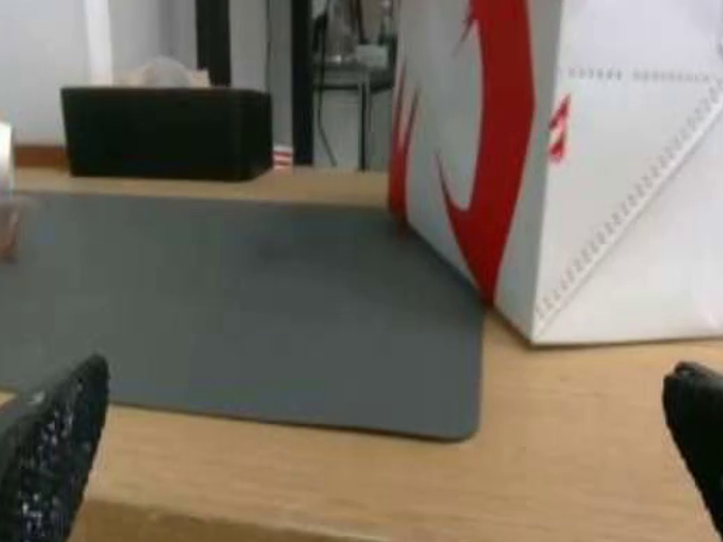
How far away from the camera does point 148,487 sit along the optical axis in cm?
22.6

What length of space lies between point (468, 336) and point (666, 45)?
0.14 meters

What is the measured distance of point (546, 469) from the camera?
0.803 ft

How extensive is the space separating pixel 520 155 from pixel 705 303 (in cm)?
11.5

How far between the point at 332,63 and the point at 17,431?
1.93 m

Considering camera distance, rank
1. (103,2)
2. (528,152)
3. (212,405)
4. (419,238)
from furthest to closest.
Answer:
(103,2), (419,238), (528,152), (212,405)

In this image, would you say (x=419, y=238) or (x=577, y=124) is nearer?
(x=577, y=124)

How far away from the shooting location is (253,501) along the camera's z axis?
22.1cm

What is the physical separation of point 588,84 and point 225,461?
20.5 centimetres

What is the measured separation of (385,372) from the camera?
31.3cm

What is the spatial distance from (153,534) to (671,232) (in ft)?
0.88

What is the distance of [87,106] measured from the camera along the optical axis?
784mm

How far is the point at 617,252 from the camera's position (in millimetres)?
341

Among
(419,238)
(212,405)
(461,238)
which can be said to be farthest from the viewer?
(419,238)

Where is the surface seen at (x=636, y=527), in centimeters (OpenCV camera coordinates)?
(8.6, 6.1, 21.5)

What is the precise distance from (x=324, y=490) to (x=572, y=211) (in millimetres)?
170

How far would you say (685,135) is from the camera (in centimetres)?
33.9

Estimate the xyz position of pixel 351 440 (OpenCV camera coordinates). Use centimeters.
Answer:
(-0.4, 4.9, 25.9)

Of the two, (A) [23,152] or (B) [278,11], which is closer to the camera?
(A) [23,152]

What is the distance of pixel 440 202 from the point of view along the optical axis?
444 mm

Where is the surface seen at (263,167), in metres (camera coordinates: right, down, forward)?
(-0.122, -0.093, 0.838)

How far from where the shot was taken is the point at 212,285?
419 millimetres

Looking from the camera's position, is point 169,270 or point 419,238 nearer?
point 169,270
